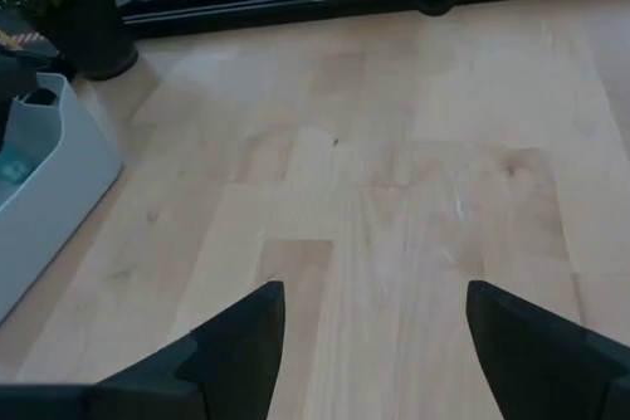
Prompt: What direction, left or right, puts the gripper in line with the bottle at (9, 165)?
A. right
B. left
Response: B. left

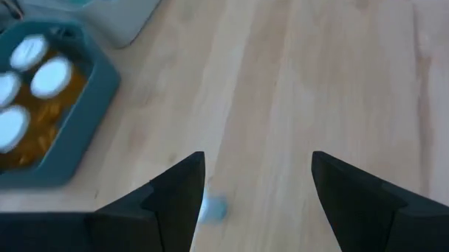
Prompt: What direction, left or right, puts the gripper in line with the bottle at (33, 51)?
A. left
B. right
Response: A. left

